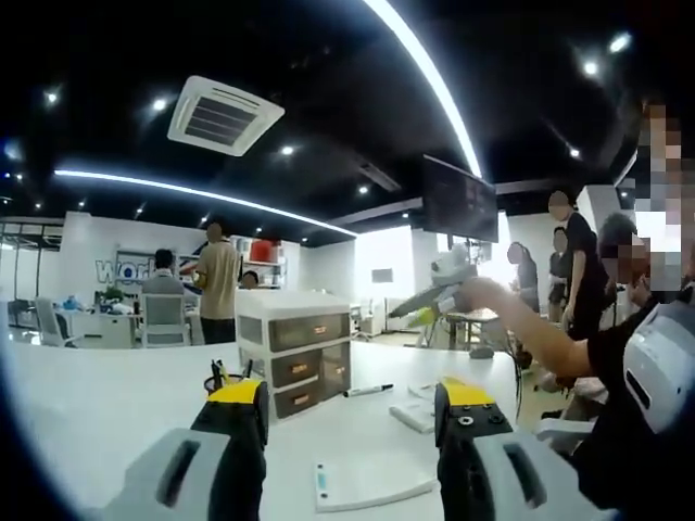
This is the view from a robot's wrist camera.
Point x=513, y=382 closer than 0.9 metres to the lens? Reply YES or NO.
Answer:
YES.
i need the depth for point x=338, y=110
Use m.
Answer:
2.041 metres.
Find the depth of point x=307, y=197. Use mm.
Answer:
4265 millimetres.
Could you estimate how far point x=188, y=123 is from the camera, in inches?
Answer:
50.7 inches.
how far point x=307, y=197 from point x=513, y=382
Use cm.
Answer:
442.3 centimetres.
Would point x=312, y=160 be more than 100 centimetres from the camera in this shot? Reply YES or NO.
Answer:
YES.
